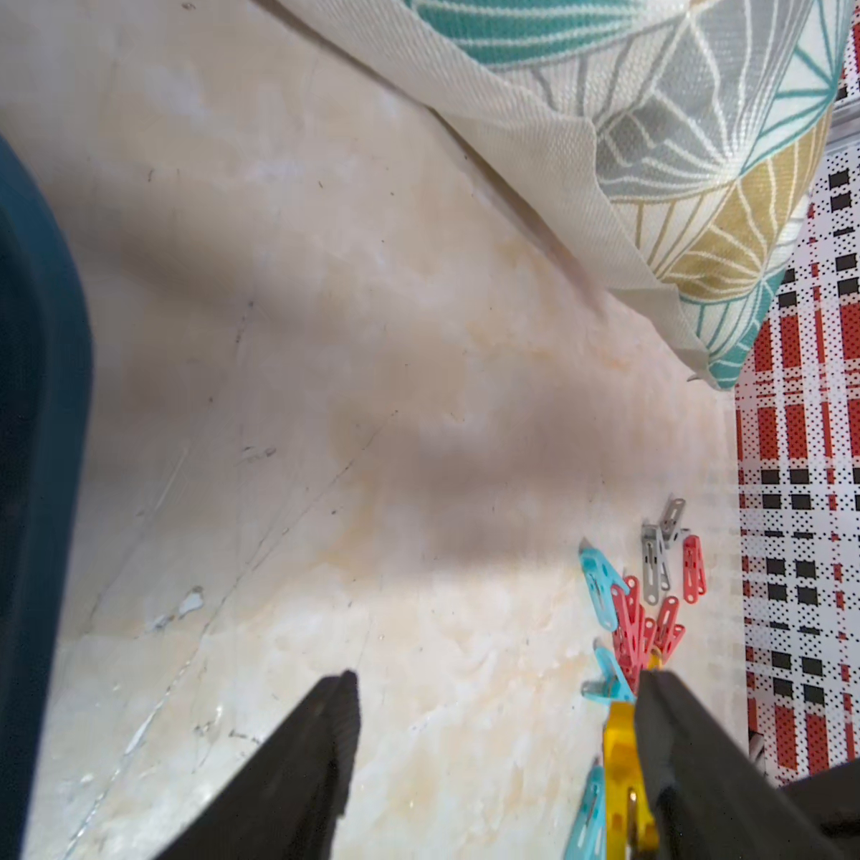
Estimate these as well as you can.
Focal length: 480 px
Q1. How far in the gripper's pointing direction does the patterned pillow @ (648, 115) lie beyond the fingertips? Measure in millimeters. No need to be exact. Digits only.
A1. 114

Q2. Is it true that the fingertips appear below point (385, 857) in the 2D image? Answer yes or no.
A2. No

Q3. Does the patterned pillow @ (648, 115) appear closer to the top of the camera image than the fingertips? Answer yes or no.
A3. Yes

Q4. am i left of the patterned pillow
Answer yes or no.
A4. Yes

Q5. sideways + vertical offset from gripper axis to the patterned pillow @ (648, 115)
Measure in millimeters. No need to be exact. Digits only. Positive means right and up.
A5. 48, 101

